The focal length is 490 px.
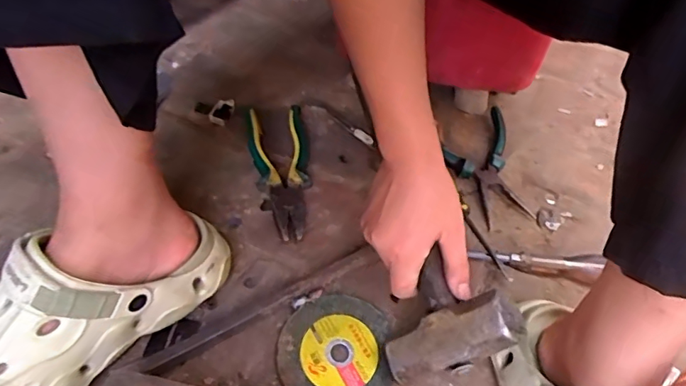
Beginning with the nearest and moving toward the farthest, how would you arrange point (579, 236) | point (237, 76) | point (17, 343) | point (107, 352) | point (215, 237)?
point (17, 343), point (107, 352), point (215, 237), point (579, 236), point (237, 76)

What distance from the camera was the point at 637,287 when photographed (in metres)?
0.29

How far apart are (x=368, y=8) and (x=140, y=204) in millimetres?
225

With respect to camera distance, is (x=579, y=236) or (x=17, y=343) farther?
(x=579, y=236)

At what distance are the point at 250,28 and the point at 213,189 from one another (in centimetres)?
31.6

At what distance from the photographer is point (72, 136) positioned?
1.088 ft

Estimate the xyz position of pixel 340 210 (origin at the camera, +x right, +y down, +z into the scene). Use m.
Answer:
(-0.002, 0.018, 0.539)

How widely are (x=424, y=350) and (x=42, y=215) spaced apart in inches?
15.99

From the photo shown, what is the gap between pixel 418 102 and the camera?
0.39 meters

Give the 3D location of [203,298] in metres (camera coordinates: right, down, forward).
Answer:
(-0.123, 0.093, 0.451)

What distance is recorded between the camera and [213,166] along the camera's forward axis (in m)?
0.58

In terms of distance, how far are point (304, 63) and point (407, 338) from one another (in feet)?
1.46

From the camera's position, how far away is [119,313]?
38.1 cm

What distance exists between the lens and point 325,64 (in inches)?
27.92

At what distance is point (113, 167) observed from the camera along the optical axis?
1.144ft

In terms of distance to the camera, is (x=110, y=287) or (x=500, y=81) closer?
(x=110, y=287)

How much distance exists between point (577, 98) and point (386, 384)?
511mm

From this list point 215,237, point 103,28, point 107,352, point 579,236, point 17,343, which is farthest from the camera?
point 579,236

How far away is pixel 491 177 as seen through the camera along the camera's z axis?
1.906 feet

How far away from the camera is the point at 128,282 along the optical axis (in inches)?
15.58

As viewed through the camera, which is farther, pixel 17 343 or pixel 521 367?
pixel 521 367

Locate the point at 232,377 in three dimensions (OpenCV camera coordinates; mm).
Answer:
(-91, 152, 422)

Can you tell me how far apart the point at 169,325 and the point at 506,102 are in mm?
511
